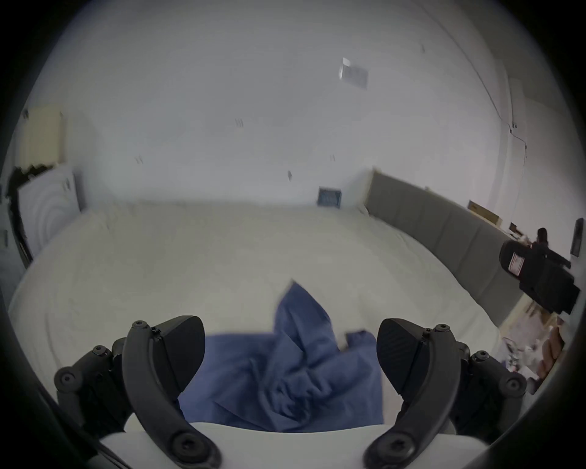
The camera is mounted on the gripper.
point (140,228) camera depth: 56.6 cm.
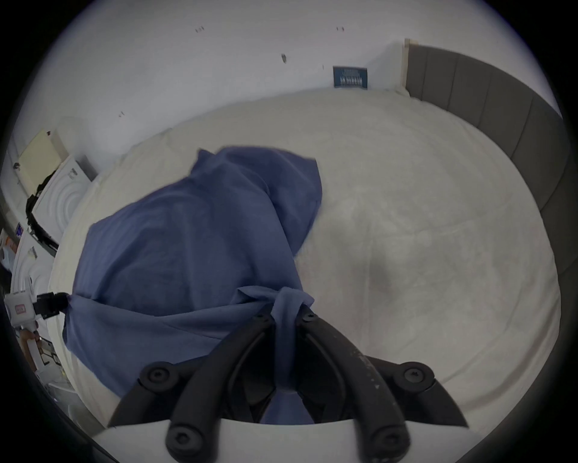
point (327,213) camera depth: 17.8 cm.
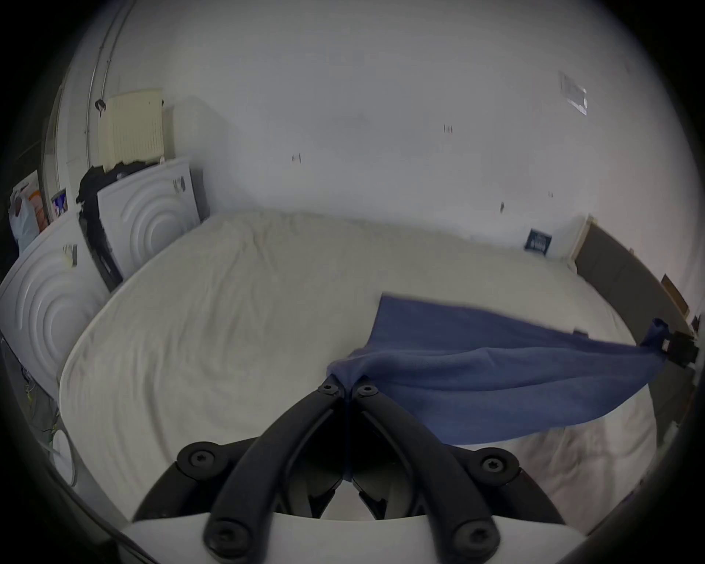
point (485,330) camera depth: 38.4 cm.
